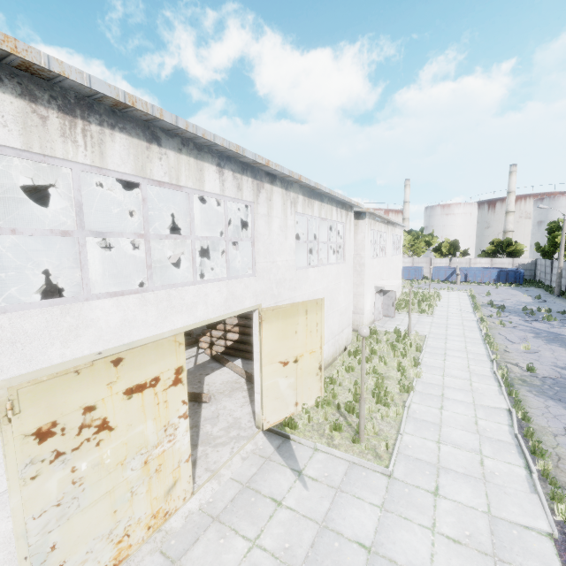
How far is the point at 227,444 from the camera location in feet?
26.8

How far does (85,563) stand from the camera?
4.53 meters

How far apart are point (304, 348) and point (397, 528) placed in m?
5.00

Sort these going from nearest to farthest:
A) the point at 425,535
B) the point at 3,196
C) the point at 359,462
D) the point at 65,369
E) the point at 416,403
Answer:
1. the point at 65,369
2. the point at 425,535
3. the point at 359,462
4. the point at 416,403
5. the point at 3,196

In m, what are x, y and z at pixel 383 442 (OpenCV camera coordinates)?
(2.85, 4.53, 8.02)

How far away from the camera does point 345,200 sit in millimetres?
13422

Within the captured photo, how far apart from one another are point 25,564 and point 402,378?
38.8ft

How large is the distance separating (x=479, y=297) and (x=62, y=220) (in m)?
38.6

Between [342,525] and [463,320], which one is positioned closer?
[342,525]

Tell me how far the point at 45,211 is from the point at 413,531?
21.9 metres

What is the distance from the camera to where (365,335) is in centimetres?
790

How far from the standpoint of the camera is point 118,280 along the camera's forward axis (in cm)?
2086

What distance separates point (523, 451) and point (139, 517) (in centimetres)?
965

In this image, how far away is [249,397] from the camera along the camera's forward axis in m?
10.8

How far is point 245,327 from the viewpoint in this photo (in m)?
14.9

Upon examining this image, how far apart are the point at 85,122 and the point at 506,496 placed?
36.2 ft

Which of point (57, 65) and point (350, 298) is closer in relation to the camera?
point (57, 65)

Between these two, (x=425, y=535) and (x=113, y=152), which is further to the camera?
(x=425, y=535)

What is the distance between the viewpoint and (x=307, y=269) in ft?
36.4

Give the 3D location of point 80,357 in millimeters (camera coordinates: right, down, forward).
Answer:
(-3098, 1141, 4320)

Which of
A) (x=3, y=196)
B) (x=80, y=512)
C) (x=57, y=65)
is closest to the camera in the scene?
(x=57, y=65)

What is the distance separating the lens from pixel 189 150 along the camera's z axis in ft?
19.5

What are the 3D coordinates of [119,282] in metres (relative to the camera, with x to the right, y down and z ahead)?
(-12.10, -0.03, 20.98)
